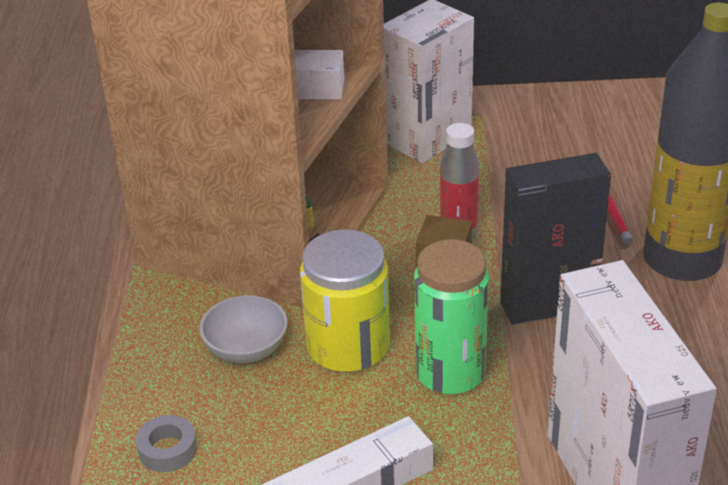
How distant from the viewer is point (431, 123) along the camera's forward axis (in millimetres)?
1609

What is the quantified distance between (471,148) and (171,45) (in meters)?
0.358

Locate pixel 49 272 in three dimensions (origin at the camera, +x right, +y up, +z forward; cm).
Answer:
(-64.2, -6.1, 268.1)

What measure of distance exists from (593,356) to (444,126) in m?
0.583

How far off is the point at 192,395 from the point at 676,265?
0.541 m

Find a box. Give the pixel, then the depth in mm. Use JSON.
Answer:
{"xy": [624, 386], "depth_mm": 1055}

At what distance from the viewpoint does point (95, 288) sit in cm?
263.7

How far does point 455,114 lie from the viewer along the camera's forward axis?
163.6 centimetres

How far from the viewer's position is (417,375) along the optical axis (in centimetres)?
133.0

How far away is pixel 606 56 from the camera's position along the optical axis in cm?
182.8

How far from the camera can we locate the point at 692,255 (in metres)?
1.420

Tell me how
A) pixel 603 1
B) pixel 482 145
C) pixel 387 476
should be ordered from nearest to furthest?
1. pixel 387 476
2. pixel 482 145
3. pixel 603 1

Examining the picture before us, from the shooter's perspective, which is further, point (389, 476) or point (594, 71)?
point (594, 71)

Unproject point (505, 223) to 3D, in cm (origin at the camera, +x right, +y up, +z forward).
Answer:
(14.5, 1.9, 134.9)

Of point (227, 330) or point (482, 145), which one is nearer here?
point (227, 330)

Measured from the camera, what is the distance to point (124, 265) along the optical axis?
4.910 feet

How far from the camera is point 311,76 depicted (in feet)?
4.572

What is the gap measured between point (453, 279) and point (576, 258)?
190 millimetres
